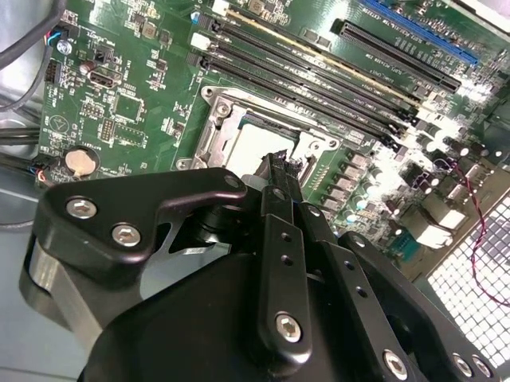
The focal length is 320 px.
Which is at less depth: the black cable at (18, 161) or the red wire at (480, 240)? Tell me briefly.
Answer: Going with the red wire.
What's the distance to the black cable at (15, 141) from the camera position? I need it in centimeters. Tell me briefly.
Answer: Depth: 22.1 centimeters.
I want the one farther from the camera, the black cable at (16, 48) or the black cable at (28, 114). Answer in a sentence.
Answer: The black cable at (28, 114), it's more distant.
